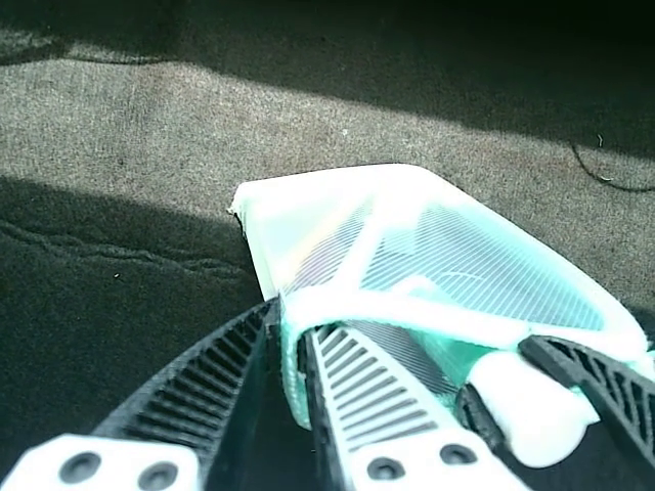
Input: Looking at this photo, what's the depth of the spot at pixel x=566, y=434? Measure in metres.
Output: Around 0.103 metres.
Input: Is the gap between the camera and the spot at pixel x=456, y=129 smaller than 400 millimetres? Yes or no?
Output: yes
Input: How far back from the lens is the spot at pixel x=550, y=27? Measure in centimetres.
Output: Around 21.5 centimetres.
